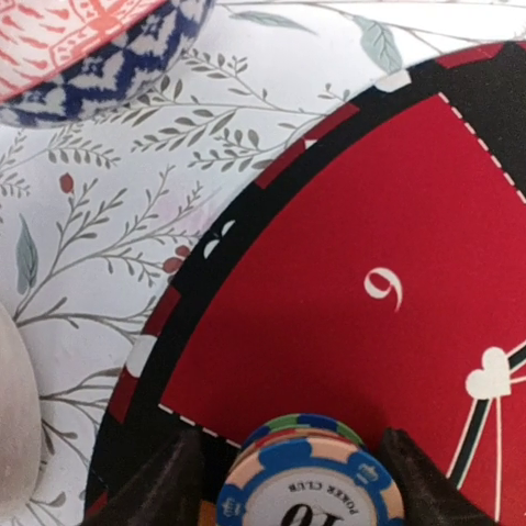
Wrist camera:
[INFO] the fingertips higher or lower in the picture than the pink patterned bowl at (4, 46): Lower
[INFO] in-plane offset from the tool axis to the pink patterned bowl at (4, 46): Left: 123 mm / up: 122 mm
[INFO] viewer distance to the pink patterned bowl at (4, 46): 110 mm
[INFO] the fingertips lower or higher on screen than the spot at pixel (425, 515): Higher
